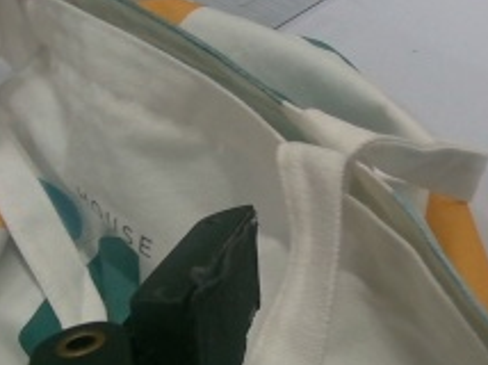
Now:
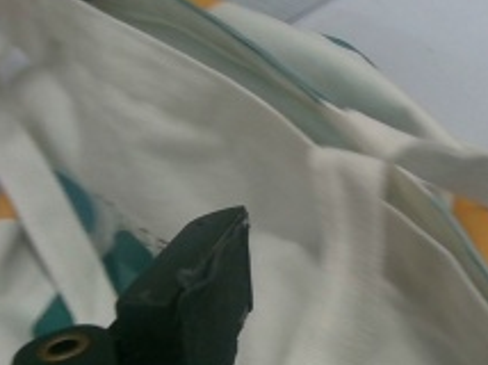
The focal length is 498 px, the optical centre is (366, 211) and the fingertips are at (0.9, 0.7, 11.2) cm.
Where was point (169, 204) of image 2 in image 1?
[153, 201]
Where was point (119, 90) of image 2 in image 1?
[105, 89]
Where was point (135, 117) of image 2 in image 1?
[120, 116]
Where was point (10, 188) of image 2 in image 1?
out of view
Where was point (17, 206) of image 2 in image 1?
[3, 214]
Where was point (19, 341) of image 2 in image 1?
[6, 347]
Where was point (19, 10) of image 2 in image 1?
[6, 16]
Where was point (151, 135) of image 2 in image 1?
[135, 134]
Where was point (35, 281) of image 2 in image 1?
[23, 288]
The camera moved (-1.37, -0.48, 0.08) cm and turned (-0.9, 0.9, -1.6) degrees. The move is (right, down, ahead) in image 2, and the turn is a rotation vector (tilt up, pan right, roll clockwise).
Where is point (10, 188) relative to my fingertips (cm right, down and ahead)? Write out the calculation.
Same point in image 1: out of view, so can't triangulate
Estimated depth: about 25.2 cm
Right of the camera: about -18.2 cm
Down from the camera: about -1.2 cm
From the fingertips = (right, down, depth) - fingertips = (-18.2, -1.2, 25.2) - (0.9, 0.7, 11.2) = (-19.1, -1.9, 14.0) cm
Between the fingers? no
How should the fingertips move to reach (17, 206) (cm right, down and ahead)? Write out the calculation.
Same point in image 1: (3, 214)
Lens distortion: small
Corrected for the turn = (3, 214) rotated by (0.9, -0.9, 1.6) degrees = (-9, 196)
Disparity in x = -9 - 17 = -26 px
Pixels from centre = -9 - 366 = -375 px
Depth = (focal length * move right - pixels from centre * move ahead) / disparity = (498 * (-1.37) - (-375) * 0.08) / (-26) = (-682.26 - (-30)) / (-26) = -652.26 / (-26) = 25.1 cm
Right of the camera: about -17.8 cm
Down from the camera: about -0.3 cm
From the fingertips = (right, down, depth) - fingertips = (-17.8, -0.3, 25.1) - (0.9, 0.7, 11.2) = (-18.7, -1.0, 13.9) cm
Between the fingers? no
